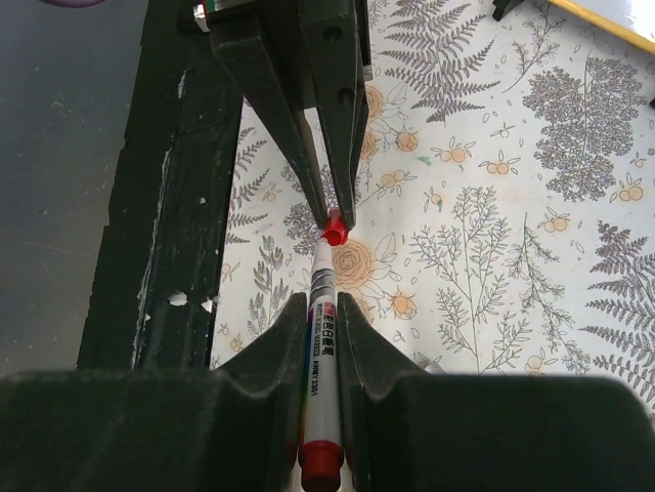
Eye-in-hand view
(1) Give me the difference in range between the surface at (396, 179) and the surface at (265, 374), the first being farther. No need to be exact.
Solution: around 258 mm
(2) Measured from the camera, is the surface at (170, 32) farther than the surface at (248, 33)?
Solution: yes
(3) depth of the surface at (156, 161)
No need to be exact.
Solution: around 385 mm
(4) If you stretched a string from the surface at (265, 374) straight to the surface at (156, 161), how long would it be? No need to be exact.
Solution: around 361 mm
(5) Let me know the depth of the surface at (7, 256). No need to be exact.
Solution: around 389 mm
(6) how far between the surface at (530, 288) and the surface at (248, 33)
No need to be exact.
Solution: around 253 mm
(7) What depth would a depth sensor at the camera report for the surface at (530, 288)? No need to be exact.
Solution: around 295 mm
